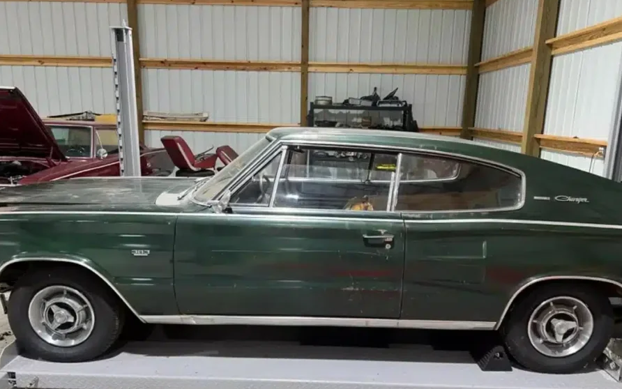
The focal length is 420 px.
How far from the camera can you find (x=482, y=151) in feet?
8.68

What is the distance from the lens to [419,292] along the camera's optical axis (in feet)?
8.43

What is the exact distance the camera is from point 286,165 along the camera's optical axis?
277cm

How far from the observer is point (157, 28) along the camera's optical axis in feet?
31.8

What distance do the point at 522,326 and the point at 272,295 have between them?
160 cm

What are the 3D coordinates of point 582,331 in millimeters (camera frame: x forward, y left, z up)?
(2682, -1740, -878)

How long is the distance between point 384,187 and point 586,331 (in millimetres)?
1577

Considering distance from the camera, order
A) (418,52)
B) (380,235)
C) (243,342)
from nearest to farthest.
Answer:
1. (380,235)
2. (243,342)
3. (418,52)

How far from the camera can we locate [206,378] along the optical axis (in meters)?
2.58

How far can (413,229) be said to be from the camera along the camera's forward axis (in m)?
2.55

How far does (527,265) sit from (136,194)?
8.71 feet

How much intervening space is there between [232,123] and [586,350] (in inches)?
337

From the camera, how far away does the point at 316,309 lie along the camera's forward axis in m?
2.61

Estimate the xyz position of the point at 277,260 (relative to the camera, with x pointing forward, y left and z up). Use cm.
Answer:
(257, 20, -40)

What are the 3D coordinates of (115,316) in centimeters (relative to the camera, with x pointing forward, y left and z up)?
(271, 124, -77)

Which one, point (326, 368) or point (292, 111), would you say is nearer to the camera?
point (326, 368)

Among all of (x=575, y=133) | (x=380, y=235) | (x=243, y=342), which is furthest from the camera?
(x=575, y=133)

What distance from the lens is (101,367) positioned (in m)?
2.68

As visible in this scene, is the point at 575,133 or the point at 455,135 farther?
the point at 455,135

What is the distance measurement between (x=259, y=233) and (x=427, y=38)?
27.7 feet

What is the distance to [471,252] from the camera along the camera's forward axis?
2539mm

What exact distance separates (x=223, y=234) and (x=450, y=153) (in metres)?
1.49
